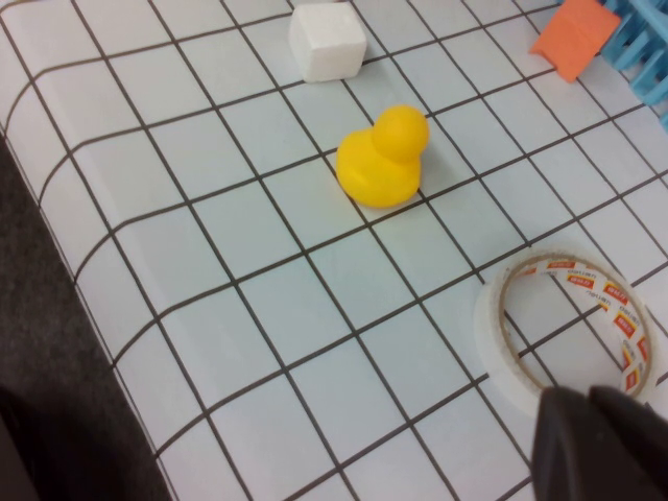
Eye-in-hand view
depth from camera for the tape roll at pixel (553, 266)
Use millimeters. 337 millimeters.
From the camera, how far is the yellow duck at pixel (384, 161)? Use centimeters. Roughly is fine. 33 centimeters.
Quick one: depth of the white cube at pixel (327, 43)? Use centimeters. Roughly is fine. 36 centimeters.
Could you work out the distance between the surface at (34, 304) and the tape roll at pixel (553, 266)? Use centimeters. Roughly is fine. 101 centimeters.
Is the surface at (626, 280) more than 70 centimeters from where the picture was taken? No.
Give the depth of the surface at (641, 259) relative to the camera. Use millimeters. 367 millimeters.
